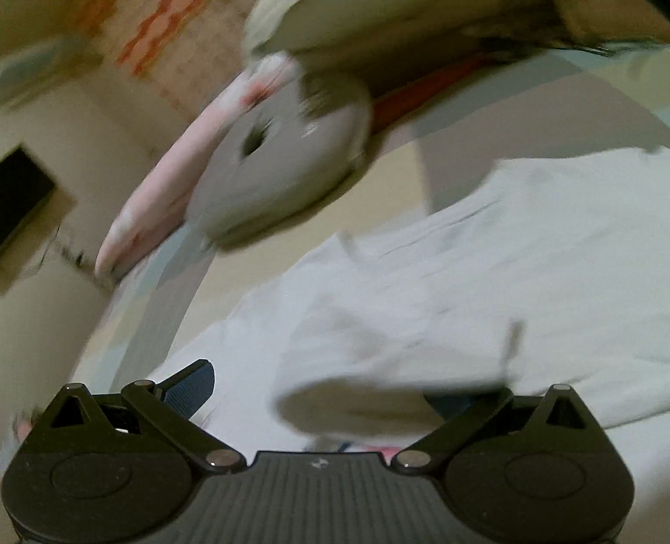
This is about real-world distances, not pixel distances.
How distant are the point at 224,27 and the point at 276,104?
6.397 ft

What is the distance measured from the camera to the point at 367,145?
0.404m

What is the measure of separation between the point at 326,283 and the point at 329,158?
0.157 meters

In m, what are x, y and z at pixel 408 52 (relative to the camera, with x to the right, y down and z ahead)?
(0.123, -0.356, 0.424)

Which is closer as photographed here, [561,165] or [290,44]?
[561,165]

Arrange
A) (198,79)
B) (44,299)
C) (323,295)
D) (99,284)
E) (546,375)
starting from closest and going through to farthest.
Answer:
1. (546,375)
2. (323,295)
3. (44,299)
4. (99,284)
5. (198,79)

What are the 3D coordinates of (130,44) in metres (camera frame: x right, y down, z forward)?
(-1.539, -1.803, 1.650)

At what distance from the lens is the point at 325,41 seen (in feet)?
1.262

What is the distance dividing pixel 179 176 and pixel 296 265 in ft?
1.813

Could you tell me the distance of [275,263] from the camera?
1.132 feet

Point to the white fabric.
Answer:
(396, 382)

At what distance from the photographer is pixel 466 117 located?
0.992ft

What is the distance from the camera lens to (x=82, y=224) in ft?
4.937

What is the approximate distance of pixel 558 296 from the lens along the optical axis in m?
0.134

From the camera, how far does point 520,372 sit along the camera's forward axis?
0.412 feet

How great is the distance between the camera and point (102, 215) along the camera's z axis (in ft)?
5.376

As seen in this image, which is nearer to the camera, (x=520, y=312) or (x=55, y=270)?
(x=520, y=312)

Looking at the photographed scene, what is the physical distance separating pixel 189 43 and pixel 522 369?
2581mm
